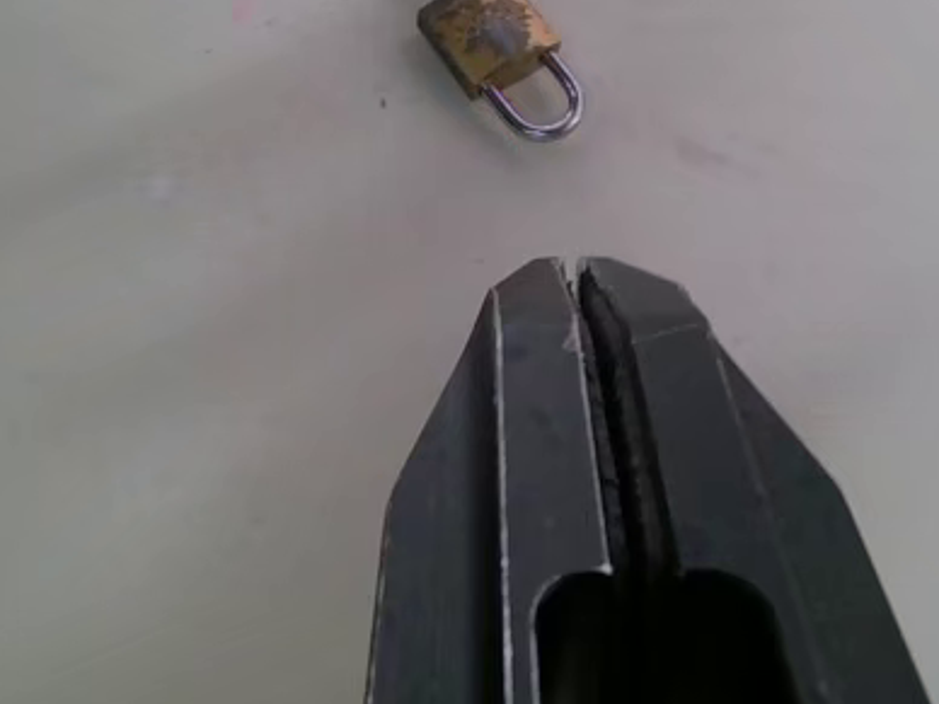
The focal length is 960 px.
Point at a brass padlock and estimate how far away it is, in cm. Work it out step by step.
Position in the image: (485, 27)
Edge pixels: (451, 70), (530, 7)
Apparent span = √((530 − 451)² + (70 − 7)²) = 101 px
Physical span ≈ 2.2 cm
Distance = focal length × physical span ÷ apparent span = 960 × 2.2 ÷ 101 = 20.9 cm
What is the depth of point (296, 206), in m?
0.185
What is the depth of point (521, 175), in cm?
19.4
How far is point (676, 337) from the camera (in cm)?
7.3
